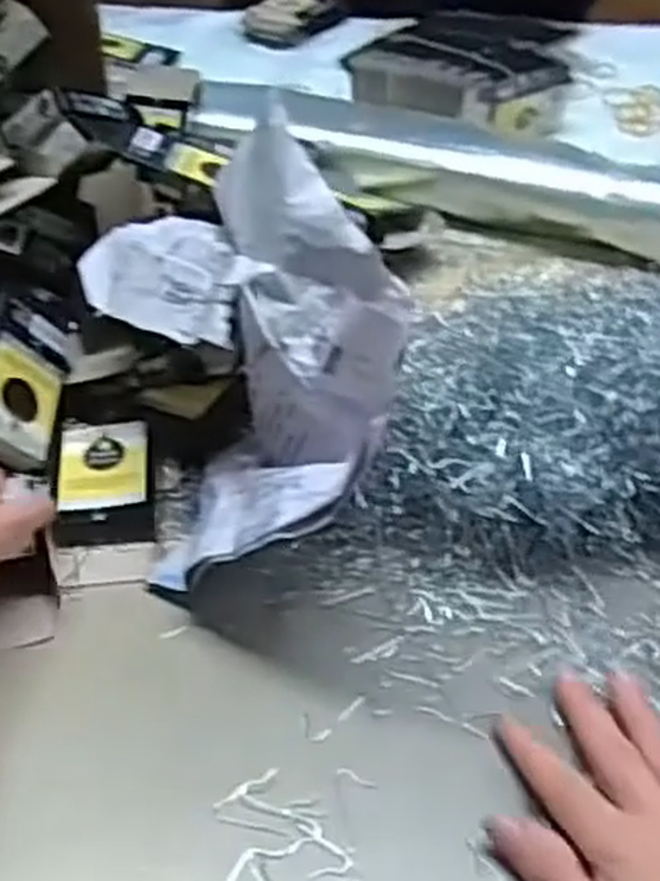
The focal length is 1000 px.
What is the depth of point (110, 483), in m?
0.523
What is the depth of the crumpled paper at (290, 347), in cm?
50.2
